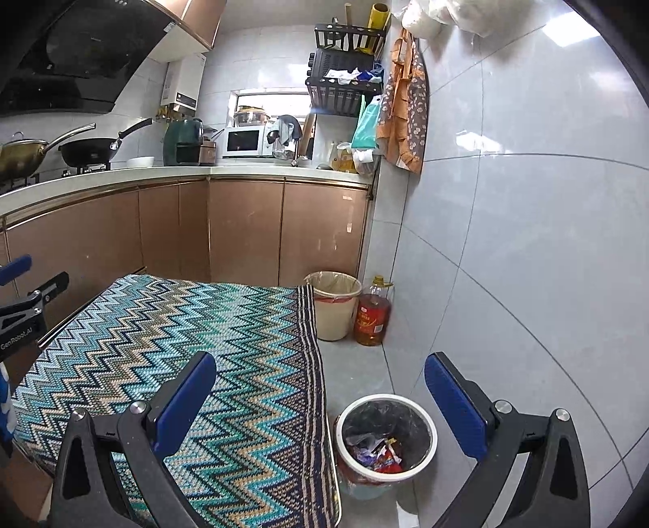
Question: Distance of point (177, 252) from the lens?
(1) 105.6 cm
(2) 54.8 cm
(3) 203.5 cm
(4) 392.0 cm
Answer: 1

Question: What's the camera depth reading for point (140, 364)?
(1) 33.1 cm
(2) 67.9 cm
(3) 139.0 cm
(4) 284.7 cm
Answer: 1

Question: How far does point (157, 246) lie from the point of view of this shot?
(1) 15.8 cm
(2) 28.1 cm
(3) 49.8 cm
(4) 88.2 cm
Answer: 4

Question: Find the depth of point (299, 195).
(1) 127.7 cm
(2) 67.7 cm
(3) 240.7 cm
Answer: 1

Question: How much further from the lens than point (391, 121) is point (316, 127)?
(1) 35.9 cm
(2) 74.1 cm
(3) 152.6 cm
(4) 314.6 cm
Answer: 2

Question: Estimate the true distance between point (391, 121) and point (140, 364).
(1) 382.7 cm
(2) 115.2 cm
(3) 63.2 cm
(4) 209.9 cm
Answer: 2

